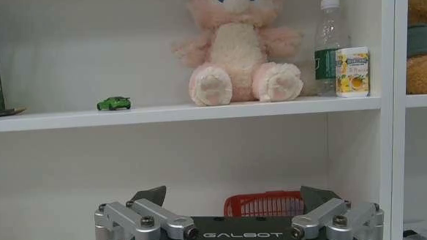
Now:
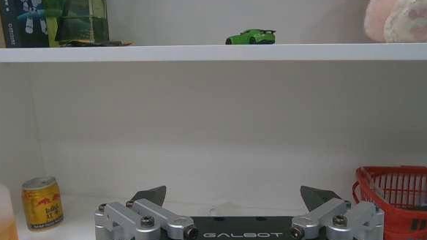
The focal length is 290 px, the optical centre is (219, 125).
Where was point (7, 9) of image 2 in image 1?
out of view
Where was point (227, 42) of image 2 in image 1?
[98, 108]
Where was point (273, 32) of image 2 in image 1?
[127, 99]
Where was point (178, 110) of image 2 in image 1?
[78, 160]
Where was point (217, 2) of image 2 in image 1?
[103, 70]
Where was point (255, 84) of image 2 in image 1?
[140, 134]
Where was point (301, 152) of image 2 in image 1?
[185, 188]
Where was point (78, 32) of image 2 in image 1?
out of view
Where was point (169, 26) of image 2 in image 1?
[64, 91]
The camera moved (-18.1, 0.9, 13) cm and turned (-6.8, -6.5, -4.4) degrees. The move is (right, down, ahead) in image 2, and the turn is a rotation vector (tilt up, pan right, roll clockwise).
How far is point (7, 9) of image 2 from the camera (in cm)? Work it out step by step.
Match in image 1: out of view, so can't triangulate
Depth by eye ≈ 42.5 cm
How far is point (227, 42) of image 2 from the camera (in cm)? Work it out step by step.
Match in image 1: (98, 108)
Lens distortion: small
With the camera's turn undone = (98, 108) rotated by (6.8, 6.5, 4.4) degrees = (136, 67)
Shift in x = 136 - 227 = -91 px
Pixels from centre = 136 - 219 = -83 px
Depth = (focal length * move right - pixels from centre * move ahead) / shift = (290 * (-18.1) - (-83) * 13) / (-91) = (-5249 - (-1079)) / (-91) = -4170 / (-91) = 45.8 cm
